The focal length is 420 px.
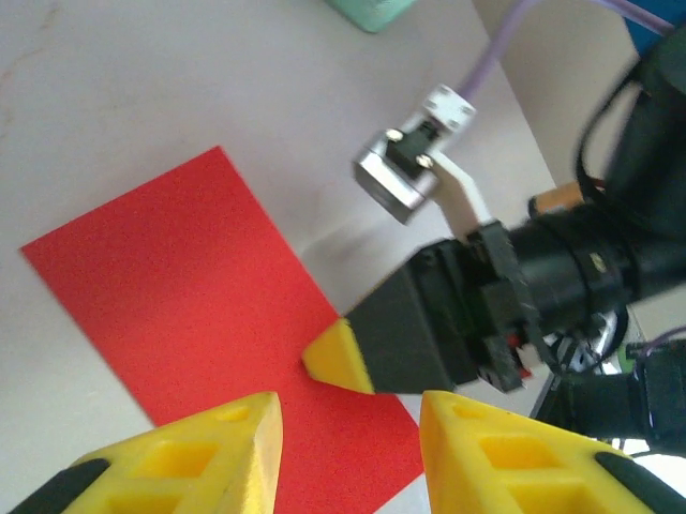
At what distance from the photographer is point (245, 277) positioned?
0.767 ft

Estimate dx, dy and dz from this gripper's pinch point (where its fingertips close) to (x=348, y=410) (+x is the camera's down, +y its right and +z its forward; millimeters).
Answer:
(52, 1, 145)

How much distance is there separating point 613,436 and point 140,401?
0.407m

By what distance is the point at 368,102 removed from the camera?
34.6 centimetres

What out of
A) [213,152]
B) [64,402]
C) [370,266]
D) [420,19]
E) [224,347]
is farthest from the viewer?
[420,19]

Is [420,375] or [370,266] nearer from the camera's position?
[420,375]

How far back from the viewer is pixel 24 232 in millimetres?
173

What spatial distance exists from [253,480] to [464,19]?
57.7 cm

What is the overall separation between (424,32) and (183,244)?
36.4cm

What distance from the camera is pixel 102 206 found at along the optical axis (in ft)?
0.636

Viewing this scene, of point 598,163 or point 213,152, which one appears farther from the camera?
point 598,163

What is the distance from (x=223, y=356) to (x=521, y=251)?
0.153m

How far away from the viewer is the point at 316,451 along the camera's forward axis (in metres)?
0.224

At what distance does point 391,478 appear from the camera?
24.1 centimetres

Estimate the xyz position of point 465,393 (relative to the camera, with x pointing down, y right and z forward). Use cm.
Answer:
(10.9, 9.7, 33.4)

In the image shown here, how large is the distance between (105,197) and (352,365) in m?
0.139

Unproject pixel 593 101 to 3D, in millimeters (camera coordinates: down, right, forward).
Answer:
(-213, 343, 573)

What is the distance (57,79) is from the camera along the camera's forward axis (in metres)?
0.195

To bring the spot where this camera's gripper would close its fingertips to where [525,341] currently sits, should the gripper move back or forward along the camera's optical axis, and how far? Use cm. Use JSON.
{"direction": "forward", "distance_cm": 7.1}

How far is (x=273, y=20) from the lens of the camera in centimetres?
29.9

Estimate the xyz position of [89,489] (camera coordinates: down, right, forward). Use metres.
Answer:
(0.032, -0.035, 0.058)

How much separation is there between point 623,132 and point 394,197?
0.312 ft

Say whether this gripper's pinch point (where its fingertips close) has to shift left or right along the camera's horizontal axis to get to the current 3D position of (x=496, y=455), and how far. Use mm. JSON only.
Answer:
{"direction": "right", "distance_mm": 25}

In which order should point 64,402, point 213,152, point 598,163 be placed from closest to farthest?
point 64,402 → point 213,152 → point 598,163

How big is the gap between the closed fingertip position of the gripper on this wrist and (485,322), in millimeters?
93

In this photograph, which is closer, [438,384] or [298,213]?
[438,384]

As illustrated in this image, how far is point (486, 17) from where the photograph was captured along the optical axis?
564 mm
